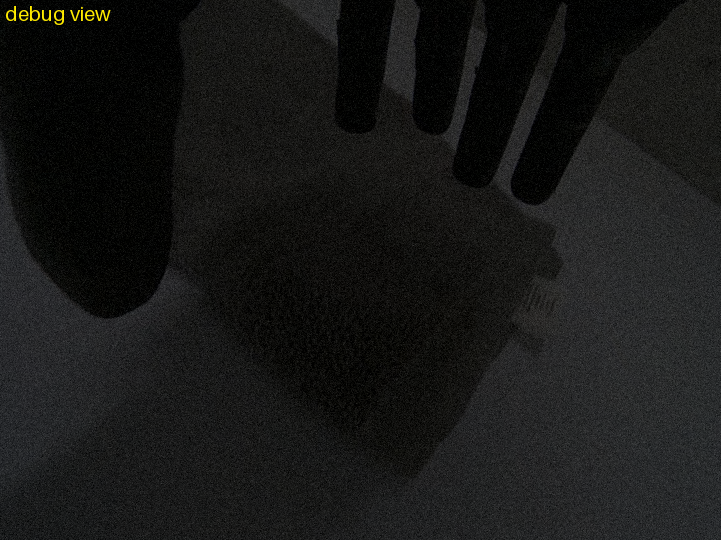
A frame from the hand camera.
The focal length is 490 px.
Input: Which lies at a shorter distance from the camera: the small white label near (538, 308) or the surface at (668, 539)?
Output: surface at (668, 539)
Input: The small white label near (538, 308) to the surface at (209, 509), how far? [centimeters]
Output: 17.4
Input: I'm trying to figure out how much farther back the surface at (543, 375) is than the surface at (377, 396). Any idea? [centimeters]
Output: 5.8
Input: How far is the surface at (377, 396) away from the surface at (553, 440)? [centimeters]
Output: 8.5
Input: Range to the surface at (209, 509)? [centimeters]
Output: 12.6
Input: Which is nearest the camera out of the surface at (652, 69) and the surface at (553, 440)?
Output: surface at (553, 440)
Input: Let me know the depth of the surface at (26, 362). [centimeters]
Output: 12.8
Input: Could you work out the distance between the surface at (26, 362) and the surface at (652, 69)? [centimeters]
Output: 64.7
